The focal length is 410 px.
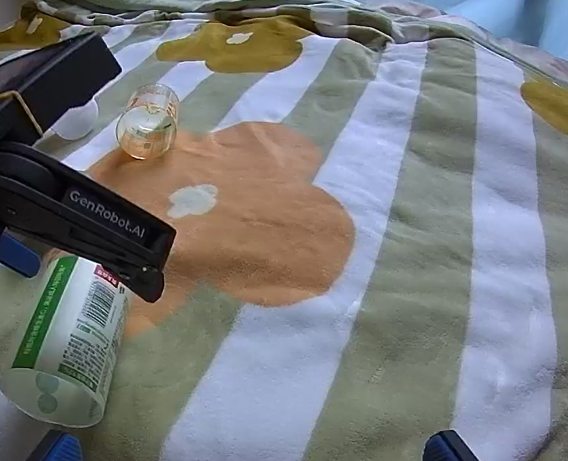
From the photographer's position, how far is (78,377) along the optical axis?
0.171m

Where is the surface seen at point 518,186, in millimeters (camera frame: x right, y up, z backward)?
(238, 57, -369)

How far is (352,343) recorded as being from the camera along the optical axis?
9.33 inches

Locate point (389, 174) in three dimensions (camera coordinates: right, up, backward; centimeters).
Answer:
(9.8, 5.4, -37.2)

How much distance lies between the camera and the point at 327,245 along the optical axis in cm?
29.7

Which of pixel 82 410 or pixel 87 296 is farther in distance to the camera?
pixel 87 296

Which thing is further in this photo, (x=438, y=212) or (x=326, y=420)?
(x=438, y=212)

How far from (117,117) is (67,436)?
1.531 ft

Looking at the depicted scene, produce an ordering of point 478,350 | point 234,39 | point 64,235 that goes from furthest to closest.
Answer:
point 234,39 → point 478,350 → point 64,235

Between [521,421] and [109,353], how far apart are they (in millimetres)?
246

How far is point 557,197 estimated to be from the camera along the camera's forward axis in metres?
0.353

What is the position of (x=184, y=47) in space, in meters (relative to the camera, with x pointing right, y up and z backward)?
(-0.155, 0.313, -0.620)

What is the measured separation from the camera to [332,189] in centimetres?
34.7

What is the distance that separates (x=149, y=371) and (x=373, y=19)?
0.646 metres

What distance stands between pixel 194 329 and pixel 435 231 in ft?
0.665

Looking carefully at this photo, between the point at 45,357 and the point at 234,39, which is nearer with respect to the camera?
the point at 45,357

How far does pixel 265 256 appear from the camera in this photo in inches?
11.35

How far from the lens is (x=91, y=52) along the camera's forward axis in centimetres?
16.7

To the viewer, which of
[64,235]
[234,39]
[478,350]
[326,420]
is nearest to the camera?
[64,235]

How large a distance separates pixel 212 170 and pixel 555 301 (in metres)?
0.317

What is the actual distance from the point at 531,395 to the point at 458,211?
0.176m

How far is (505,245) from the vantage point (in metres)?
0.310

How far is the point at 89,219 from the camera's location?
14.7 centimetres
